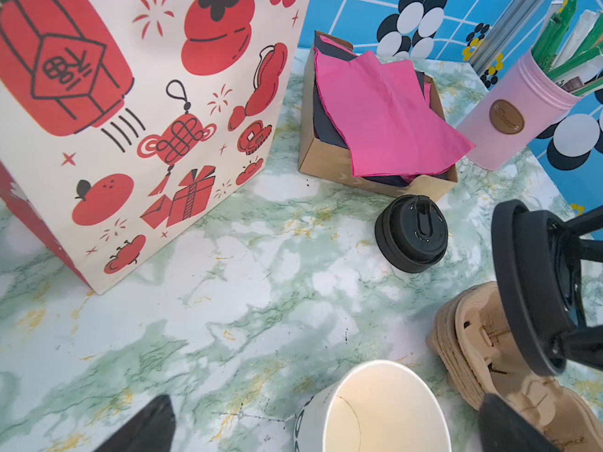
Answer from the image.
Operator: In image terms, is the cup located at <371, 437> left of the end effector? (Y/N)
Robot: N
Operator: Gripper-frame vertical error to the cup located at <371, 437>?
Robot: down: 18.5 cm
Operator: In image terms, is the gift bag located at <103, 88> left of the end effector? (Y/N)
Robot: Y
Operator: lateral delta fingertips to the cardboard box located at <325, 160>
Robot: right: 0.6 cm
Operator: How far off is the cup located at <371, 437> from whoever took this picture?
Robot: roughly 27.1 cm
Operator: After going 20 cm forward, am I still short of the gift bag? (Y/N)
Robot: N
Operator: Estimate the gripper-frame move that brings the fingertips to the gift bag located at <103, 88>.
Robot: left: 10.1 cm, up: 7.8 cm and forward: 9.6 cm
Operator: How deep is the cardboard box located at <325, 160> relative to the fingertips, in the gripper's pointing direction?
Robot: roughly 31.0 cm
